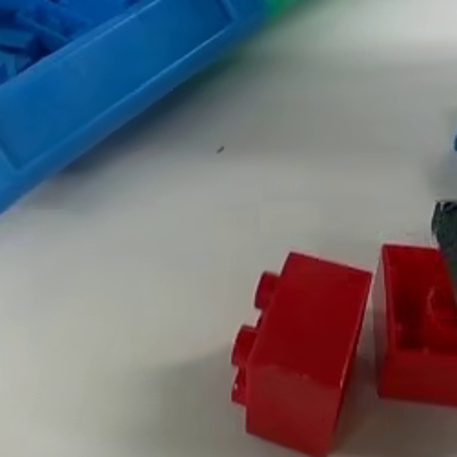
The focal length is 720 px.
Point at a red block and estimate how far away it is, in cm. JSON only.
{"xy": [295, 355], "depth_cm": 15.2}
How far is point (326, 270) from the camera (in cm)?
16.7
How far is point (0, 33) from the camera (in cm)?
28.7
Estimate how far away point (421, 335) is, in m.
0.165
